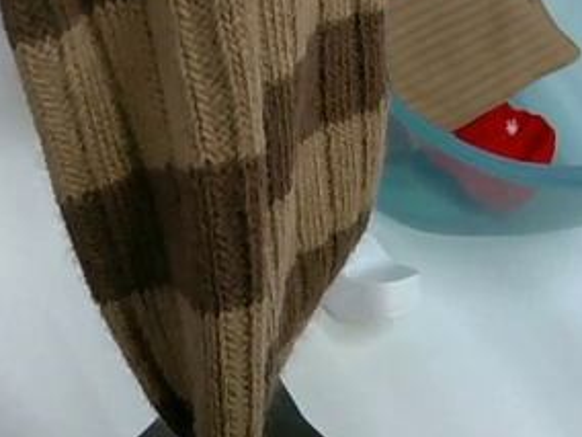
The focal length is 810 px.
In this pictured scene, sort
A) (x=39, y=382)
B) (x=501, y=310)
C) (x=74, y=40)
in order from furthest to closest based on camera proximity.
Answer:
1. (x=501, y=310)
2. (x=39, y=382)
3. (x=74, y=40)

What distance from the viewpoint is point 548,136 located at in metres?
0.44

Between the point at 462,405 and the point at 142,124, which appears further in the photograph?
the point at 462,405

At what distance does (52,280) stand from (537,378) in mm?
213

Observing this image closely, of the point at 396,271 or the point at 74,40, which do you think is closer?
the point at 74,40

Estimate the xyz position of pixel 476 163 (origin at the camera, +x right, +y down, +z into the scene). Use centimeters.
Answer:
(6.8, -2.0, 30.3)

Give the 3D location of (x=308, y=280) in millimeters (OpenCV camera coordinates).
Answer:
(2, 8, 99)

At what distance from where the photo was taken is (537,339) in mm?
372

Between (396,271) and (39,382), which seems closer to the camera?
(39,382)

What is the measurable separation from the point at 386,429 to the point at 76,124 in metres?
0.25

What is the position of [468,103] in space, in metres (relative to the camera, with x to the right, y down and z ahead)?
(0.087, -0.056, 0.410)

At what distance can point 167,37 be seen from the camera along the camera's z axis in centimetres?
7.0

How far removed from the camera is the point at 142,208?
0.08 meters

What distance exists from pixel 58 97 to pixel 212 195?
16 millimetres

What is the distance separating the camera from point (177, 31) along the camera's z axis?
69 mm

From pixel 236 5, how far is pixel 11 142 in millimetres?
260

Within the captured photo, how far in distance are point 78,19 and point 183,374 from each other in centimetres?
3.8

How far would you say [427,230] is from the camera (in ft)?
1.22

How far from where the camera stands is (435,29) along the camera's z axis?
0.40m

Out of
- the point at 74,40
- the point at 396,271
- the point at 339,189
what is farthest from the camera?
the point at 396,271

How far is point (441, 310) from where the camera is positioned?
355 mm

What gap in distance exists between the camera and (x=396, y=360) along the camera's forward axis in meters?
0.32
